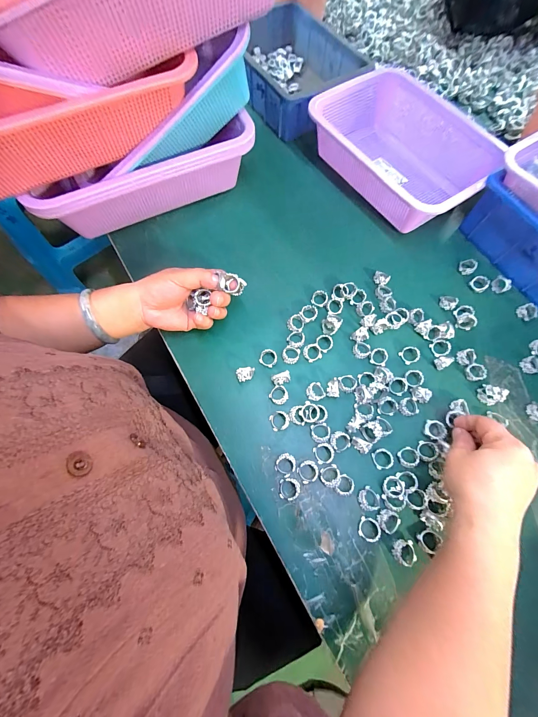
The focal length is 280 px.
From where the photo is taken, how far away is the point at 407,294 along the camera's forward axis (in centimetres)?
40.0

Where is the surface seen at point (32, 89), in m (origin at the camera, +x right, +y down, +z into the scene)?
(-0.203, -0.230, 0.240)

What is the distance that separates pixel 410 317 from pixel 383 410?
133 mm

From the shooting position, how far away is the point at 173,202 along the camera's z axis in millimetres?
409

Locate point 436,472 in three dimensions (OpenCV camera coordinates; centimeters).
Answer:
(18.6, 12.7, 31.2)

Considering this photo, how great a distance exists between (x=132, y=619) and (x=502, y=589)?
0.798ft

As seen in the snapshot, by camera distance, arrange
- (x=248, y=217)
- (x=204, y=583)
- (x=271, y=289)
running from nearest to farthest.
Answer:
(x=204, y=583) < (x=271, y=289) < (x=248, y=217)

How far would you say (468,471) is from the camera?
24.5 cm

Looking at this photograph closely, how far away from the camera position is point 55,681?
11.5 centimetres

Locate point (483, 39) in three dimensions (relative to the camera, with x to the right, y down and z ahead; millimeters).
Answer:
(438, -653, 572)

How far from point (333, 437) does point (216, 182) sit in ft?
1.274

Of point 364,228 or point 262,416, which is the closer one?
point 262,416

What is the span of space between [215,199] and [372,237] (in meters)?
0.251

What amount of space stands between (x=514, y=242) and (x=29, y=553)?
0.569m

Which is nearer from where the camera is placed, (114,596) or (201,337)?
(114,596)

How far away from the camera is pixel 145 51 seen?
0.264 metres

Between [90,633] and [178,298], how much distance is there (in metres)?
0.278

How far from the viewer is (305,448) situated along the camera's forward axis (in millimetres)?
322

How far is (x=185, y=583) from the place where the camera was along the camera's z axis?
16.1 cm

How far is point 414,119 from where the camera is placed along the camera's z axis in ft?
1.526

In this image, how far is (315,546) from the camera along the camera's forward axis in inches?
11.42

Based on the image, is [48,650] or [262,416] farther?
[262,416]

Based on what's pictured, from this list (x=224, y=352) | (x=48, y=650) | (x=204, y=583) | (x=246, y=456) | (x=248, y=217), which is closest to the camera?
(x=48, y=650)
